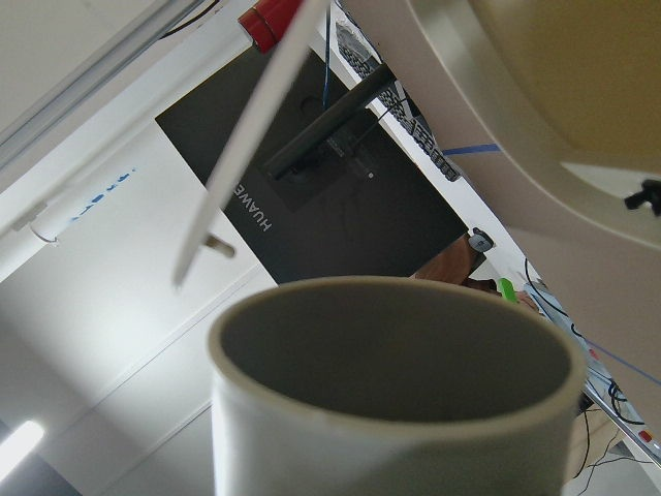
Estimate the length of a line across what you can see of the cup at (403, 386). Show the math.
True size ≈ 7.6 cm
Edge pixels: (213, 386), (583, 386)
Size in the image = 583 - 213 = 370 px
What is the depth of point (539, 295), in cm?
112.1
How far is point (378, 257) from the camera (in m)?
0.813
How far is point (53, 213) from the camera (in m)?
2.144
